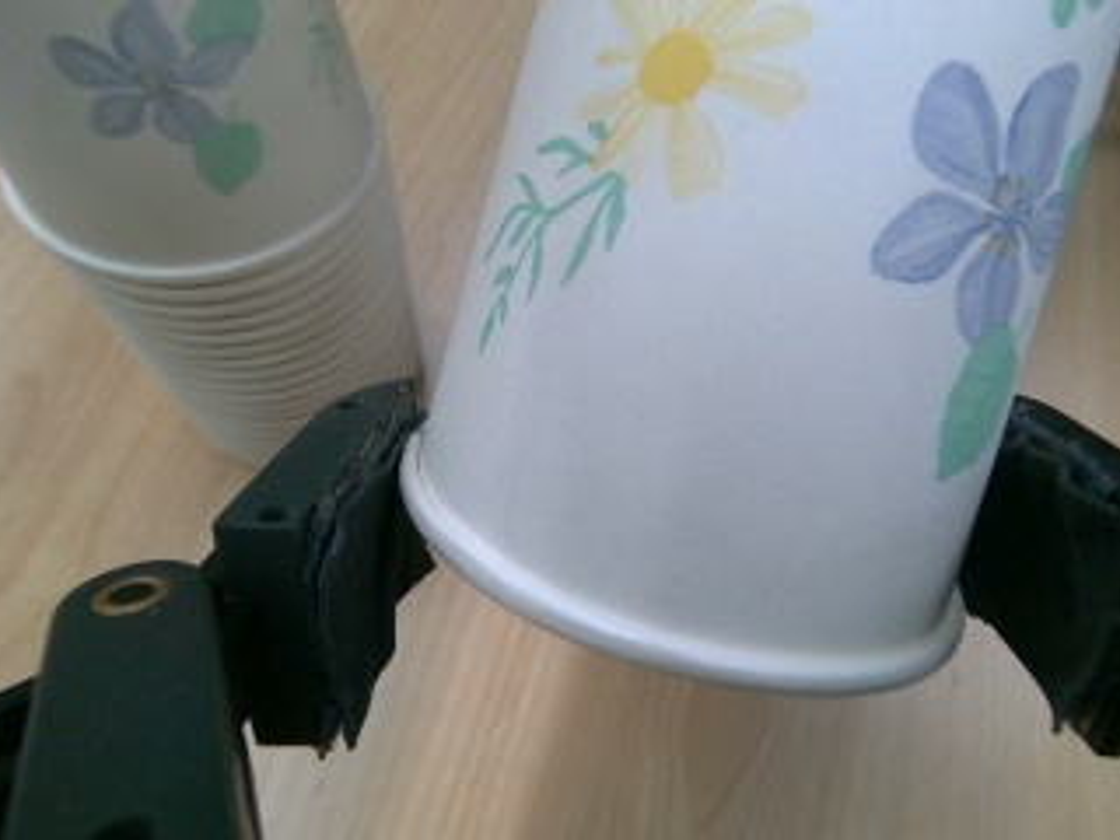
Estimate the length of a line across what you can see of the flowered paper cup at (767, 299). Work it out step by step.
Physical size ~ 5.0 cm
Edge pixels: (484, 222), (1021, 369)
Size in the image = sqrt((1021 - 484)**2 + (369 - 222)**2) = 557 px
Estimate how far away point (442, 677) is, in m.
0.20
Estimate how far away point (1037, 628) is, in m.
0.08
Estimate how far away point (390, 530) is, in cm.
8.6
